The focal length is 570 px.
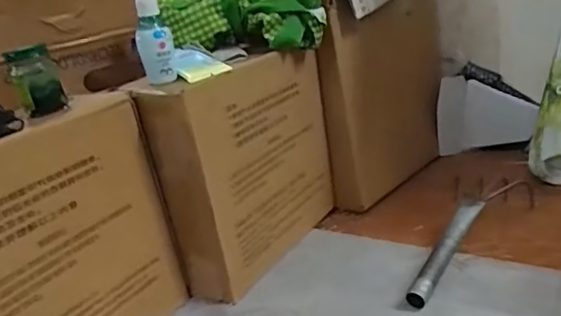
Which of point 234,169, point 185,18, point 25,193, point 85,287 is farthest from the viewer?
point 185,18

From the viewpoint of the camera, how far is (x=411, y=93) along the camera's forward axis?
992mm

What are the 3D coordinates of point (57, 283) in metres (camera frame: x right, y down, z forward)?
(-0.220, 0.124, 0.577)

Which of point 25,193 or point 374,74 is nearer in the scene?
point 25,193

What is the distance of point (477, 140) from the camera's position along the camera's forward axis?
105.5 centimetres

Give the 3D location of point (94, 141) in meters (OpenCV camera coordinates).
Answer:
(-0.193, -0.017, 0.610)

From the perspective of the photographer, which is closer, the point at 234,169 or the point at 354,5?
the point at 234,169

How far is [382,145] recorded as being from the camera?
93.6 centimetres

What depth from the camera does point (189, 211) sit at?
682 mm

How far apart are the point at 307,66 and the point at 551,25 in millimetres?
461

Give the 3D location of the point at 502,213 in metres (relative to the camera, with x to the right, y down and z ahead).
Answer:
(0.325, 0.081, 0.802)

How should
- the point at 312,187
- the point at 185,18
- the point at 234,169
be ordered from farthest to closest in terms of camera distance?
1. the point at 312,187
2. the point at 185,18
3. the point at 234,169

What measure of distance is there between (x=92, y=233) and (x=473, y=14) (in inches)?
30.42

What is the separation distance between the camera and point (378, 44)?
2.915 feet

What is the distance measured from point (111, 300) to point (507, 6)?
80.7 centimetres

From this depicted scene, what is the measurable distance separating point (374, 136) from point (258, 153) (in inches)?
10.16

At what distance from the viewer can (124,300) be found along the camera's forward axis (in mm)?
645

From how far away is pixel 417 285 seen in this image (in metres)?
0.637

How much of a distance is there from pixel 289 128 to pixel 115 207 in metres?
0.263

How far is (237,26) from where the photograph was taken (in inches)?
30.51

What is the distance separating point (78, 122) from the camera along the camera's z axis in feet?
1.972
